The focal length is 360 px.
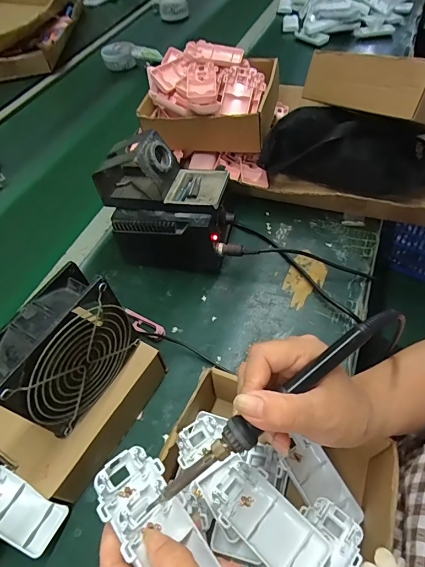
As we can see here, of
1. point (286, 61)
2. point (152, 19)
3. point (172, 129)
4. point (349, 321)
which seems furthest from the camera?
point (152, 19)

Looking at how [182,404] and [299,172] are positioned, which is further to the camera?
[299,172]

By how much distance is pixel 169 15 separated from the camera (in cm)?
121.5

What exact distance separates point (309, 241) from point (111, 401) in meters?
0.347

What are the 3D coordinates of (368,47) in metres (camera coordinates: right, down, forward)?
(0.424, -0.641, 0.988)

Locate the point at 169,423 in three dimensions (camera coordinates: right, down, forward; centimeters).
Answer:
(-4.6, 15.2, 39.4)

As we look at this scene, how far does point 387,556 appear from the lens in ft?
0.783

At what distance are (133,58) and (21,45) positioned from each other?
17.06 inches

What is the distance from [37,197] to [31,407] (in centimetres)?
56.1

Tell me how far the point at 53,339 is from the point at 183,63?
57.4cm

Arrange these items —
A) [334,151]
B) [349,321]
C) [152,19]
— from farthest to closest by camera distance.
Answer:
[152,19], [334,151], [349,321]

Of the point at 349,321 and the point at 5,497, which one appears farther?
the point at 349,321

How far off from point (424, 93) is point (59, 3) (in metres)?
1.356

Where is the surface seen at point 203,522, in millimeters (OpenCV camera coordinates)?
(-7, 196, 299)

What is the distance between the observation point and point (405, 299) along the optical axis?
1.422 m

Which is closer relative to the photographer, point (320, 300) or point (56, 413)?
point (56, 413)

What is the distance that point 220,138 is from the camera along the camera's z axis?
1.960 ft

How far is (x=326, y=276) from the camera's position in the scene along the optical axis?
1.625 feet

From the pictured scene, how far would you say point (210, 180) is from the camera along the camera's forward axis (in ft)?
1.591

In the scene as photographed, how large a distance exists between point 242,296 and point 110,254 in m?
0.212

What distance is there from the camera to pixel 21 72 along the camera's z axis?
97.4 centimetres

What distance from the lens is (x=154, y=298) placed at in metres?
0.499

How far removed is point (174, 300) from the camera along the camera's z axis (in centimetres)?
49.4
